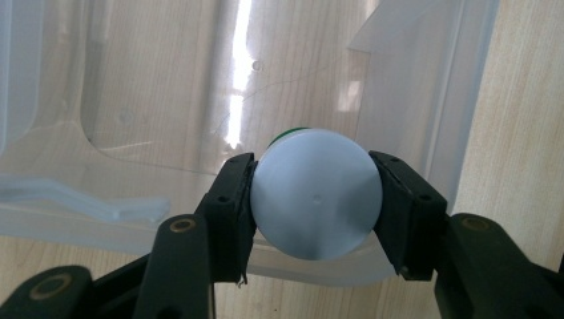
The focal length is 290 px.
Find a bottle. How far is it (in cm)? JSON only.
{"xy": [313, 202], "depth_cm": 8.6}
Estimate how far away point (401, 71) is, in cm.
17.9
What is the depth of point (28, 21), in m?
0.175
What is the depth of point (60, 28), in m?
0.175
